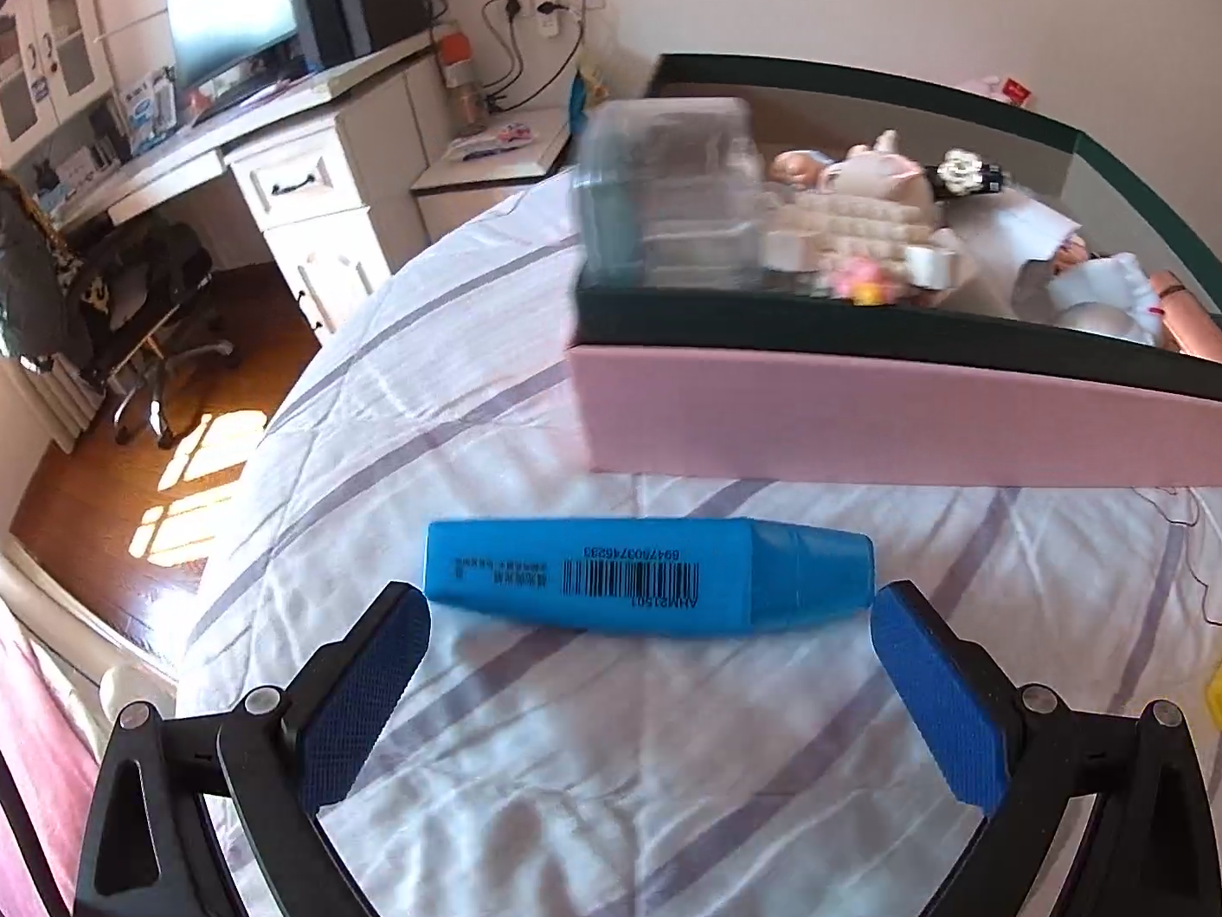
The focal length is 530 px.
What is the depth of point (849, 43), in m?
0.938
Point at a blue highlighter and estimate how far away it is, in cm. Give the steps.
Position in the image: (606, 575)
Endpoints: (649, 519), (649, 634)
Apparent size = 634 - 519 = 115 px
Actual size: about 2.5 cm
Depth = focal length * actual size / apparent size = 530 * 2.5 / 115 = 11.5 cm
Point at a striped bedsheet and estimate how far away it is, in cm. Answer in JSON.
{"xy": [562, 806], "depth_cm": 8.9}
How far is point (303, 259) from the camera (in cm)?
90.1
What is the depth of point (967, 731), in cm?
6.3
